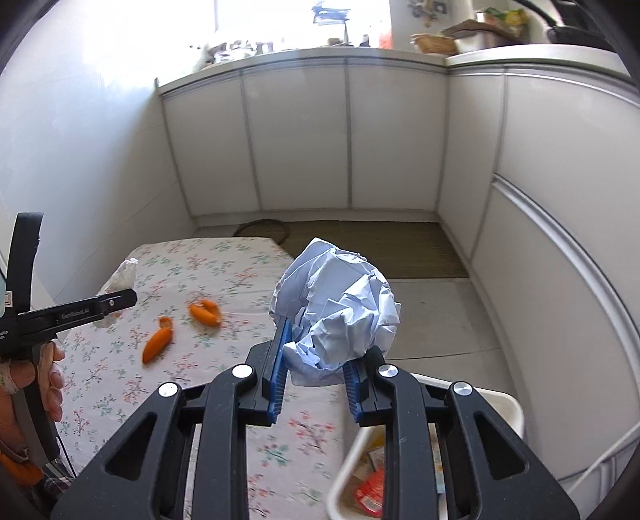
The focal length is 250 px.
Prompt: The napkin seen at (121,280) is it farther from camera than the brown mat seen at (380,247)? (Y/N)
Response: N.

